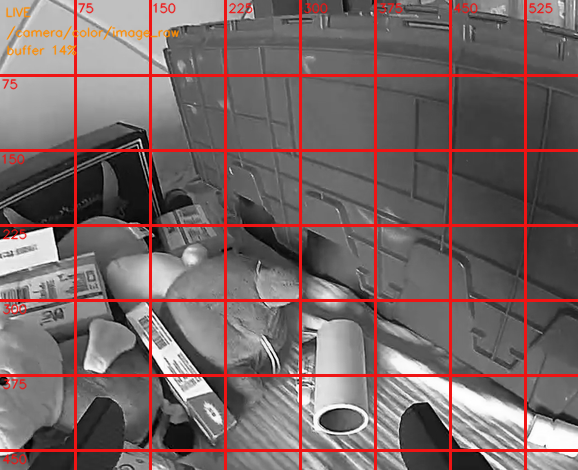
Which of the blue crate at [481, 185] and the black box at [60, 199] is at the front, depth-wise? the blue crate
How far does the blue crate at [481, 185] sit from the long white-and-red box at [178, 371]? 0.264 meters
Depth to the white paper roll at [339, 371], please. 0.336 meters
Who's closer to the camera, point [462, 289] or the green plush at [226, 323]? point [462, 289]
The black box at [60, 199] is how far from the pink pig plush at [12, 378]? 0.293 meters
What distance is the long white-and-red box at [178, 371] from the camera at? 0.322 meters
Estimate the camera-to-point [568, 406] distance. 0.272 meters
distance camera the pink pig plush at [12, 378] 0.236 meters
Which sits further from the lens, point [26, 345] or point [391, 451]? point [391, 451]
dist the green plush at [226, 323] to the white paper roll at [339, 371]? 0.104 meters
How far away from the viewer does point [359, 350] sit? 0.361 meters
